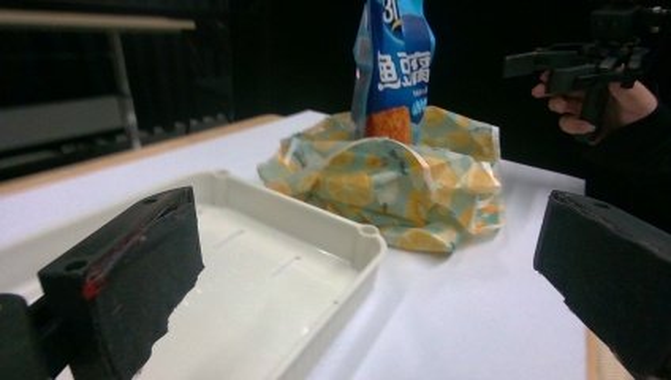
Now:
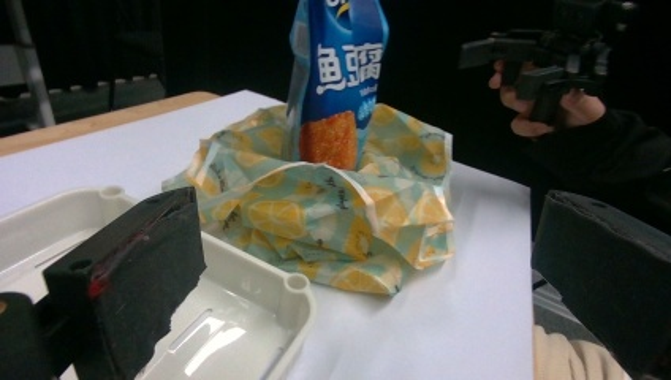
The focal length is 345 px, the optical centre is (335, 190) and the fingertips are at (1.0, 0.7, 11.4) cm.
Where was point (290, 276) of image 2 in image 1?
[363, 226]
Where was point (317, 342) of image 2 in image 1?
[386, 282]
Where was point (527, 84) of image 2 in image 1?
[560, 79]
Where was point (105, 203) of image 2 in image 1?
[217, 182]
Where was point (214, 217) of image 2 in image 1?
[299, 189]
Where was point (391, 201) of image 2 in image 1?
[444, 168]
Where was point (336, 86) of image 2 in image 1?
[393, 85]
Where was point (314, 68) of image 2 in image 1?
[376, 69]
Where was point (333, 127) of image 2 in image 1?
[391, 119]
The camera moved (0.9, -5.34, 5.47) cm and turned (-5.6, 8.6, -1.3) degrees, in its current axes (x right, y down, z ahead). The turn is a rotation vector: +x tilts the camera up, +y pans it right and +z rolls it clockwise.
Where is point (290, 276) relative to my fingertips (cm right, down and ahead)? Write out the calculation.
Match in image 1: (363, 226)
Lens distortion: small
With the camera's turn undone = (363, 226) rotated by (5.6, -8.6, 1.3) degrees = (311, 192)
Parallax in y = 192 − 276 = -84 px
Pixels from centre = 192 − 190 = 2 px
Depth = (focal length × move down − pixels from centre × move ahead) ÷ parallax = (345 × (-5.34) − 2 × 5.47) ÷ (-84) = (-1842.3 − 10.94) ÷ (-84) = -1853.24 ÷ (-84) = 22.1 cm
Right of the camera = (x − centre x) × depth ÷ focal length = (290 − 335) × 22.1 ÷ 345 = -2.9 cm
Down from the camera = (y − centre y) × depth ÷ focal length = (276 − 190) × 22.1 ÷ 345 = 5.5 cm
Offset = (right, down, depth) − fingertips = (-2.9, 5.5, 22.1) − (1.0, 0.7, 11.4) = (-3.9, 4.8, 10.7) cm
Between the fingers? no
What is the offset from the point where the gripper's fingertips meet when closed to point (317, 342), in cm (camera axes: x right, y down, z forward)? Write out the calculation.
Match in image 1: (386, 282)
Lens distortion: small
With the camera's turn undone = (386, 282) rotated by (5.6, -8.6, 1.3) degrees = (332, 246)
Parallax in y = 246 − 342 = -96 px
Pixels from centre = 246 − 190 = 56 px
Depth = (focal length × move down − pixels from centre × move ahead) ÷ parallax = (345 × (-5.34) − 56 × 5.47) ÷ (-96) = (-1842.3 − 306.32) ÷ (-96) = -2148.62 ÷ (-96) = 22.4 cm
Right of the camera = (x − centre x) × depth ÷ focal length = (317 − 335) × 22.4 ÷ 345 = -1.2 cm
Down from the camera = (y − centre y) × depth ÷ focal length = (342 − 190) × 22.4 ÷ 345 = 9.9 cm
Offset = (right, down, depth) − fingertips = (-1.2, 9.9, 22.4) − (1.0, 0.7, 11.4) = (-2.2, 9.2, 11.0) cm
Between the fingers? no
